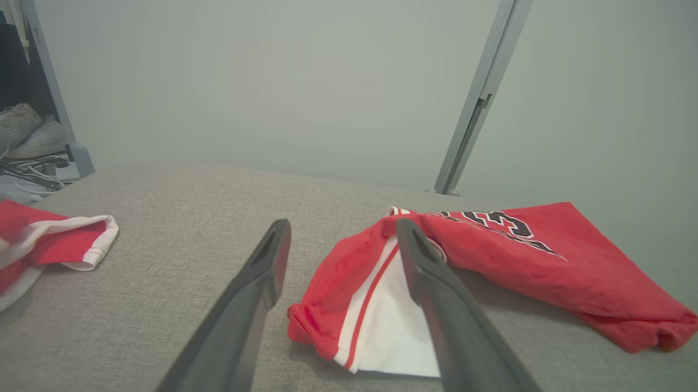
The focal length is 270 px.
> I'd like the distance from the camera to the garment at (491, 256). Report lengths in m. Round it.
approx. 0.19 metres
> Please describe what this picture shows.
Two dark gripper fingers extend over a grey surface on which red and white cloth items lie in front of a pale partition.
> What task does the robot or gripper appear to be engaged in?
It appears to be handling or arranging fabric items on a flat surface.
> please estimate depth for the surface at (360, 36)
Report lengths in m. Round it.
approx. 0.56 metres
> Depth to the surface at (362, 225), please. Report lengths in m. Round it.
approx. 0.30 metres
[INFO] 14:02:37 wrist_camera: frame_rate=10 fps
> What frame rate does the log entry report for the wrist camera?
The log entry reports a frame rate of 10 fps.
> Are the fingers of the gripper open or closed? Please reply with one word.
Open
